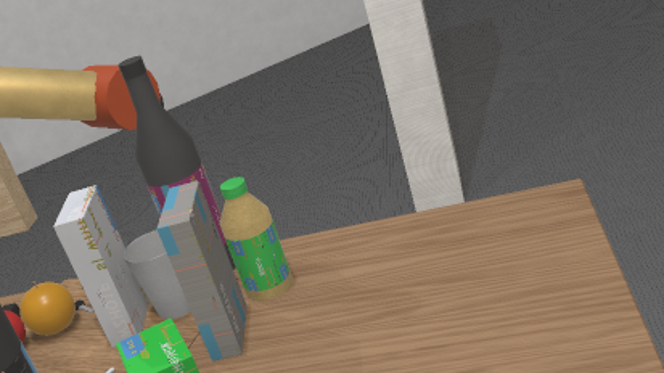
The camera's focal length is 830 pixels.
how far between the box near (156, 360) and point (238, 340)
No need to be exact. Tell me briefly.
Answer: As the crow flies, the box near (156, 360) to point (238, 340) is 9 centimetres.
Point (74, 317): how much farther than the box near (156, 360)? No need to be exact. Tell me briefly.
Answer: The additional distance from the camera to point (74, 317), beyond the box near (156, 360), is 20 centimetres.
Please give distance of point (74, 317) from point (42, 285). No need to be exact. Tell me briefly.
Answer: The segment joining point (74, 317) and point (42, 285) has a length of 7 centimetres.
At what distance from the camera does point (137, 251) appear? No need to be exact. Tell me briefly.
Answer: From the viewpoint of this photo, point (137, 251) is 102 centimetres away.
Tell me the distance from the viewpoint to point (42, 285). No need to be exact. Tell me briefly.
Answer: The camera is separated from point (42, 285) by 105 centimetres.
